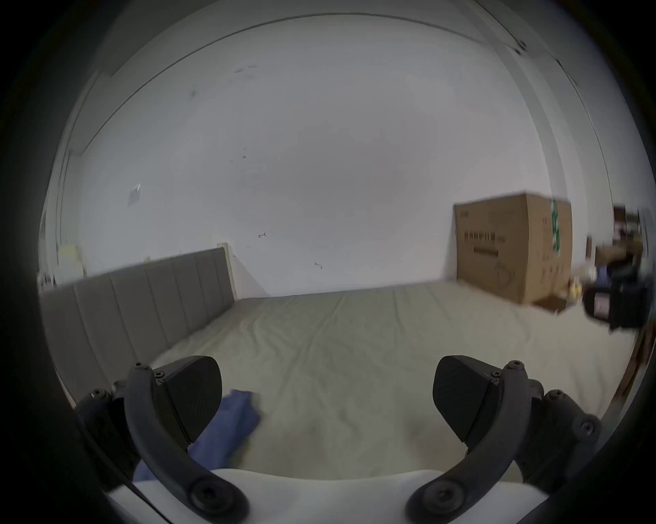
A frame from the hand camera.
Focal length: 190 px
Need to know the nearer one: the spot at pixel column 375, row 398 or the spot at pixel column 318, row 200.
The spot at pixel column 375, row 398.
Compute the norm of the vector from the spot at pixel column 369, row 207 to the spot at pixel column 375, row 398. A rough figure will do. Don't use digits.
One hundred centimetres.
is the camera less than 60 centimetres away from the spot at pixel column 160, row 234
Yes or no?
No.
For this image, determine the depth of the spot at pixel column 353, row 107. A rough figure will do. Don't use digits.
One hundred one centimetres.
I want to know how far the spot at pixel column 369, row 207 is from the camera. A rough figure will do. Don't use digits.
One hundred eleven centimetres.
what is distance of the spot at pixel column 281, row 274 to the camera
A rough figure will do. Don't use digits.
One hundred twenty-two centimetres.
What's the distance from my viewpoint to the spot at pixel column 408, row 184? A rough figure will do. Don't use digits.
One hundred six centimetres.
